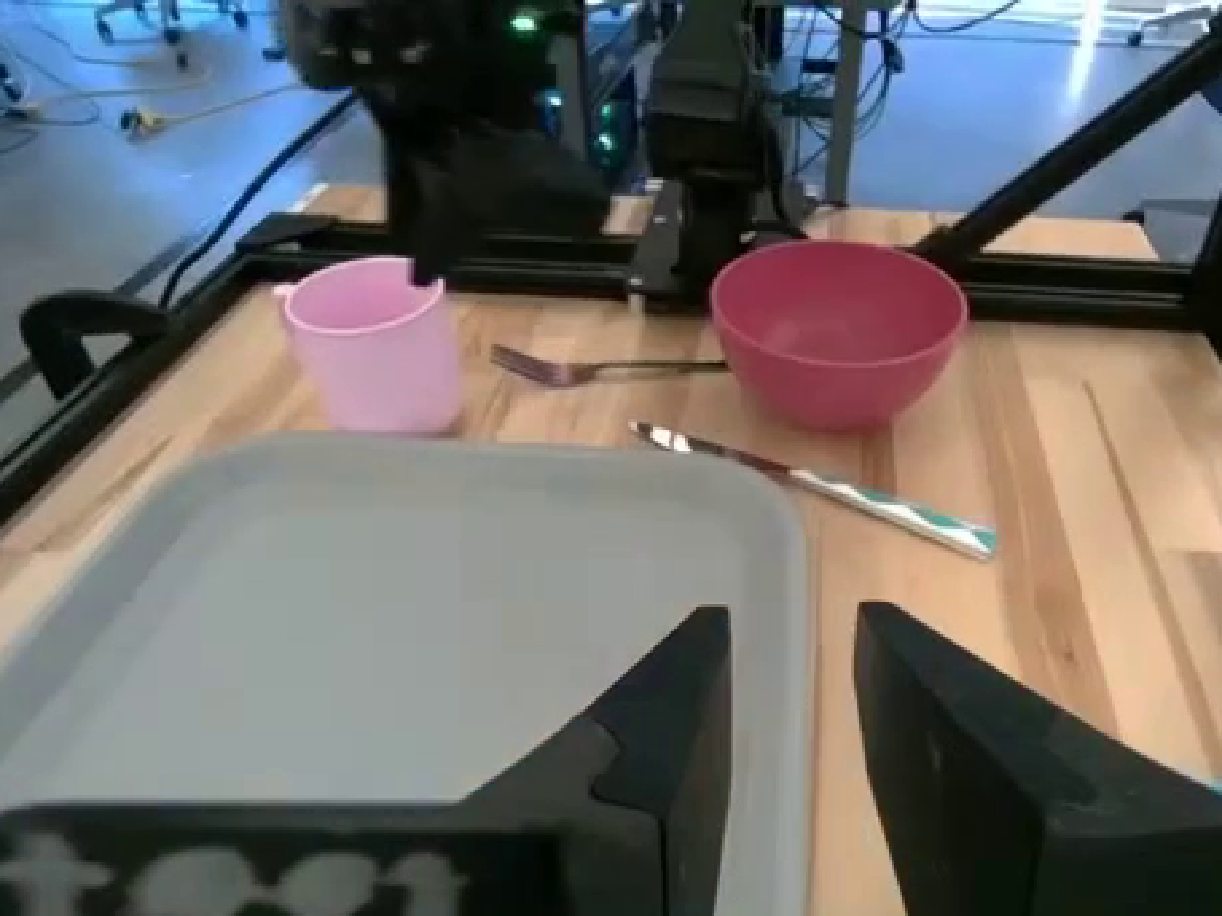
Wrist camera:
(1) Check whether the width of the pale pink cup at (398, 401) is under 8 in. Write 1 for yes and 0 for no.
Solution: 1
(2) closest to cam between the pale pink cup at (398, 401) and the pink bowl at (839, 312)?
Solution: the pale pink cup
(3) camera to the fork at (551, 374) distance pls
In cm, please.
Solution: 58.8 cm
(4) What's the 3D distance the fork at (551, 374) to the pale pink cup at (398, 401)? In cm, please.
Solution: 11.0 cm
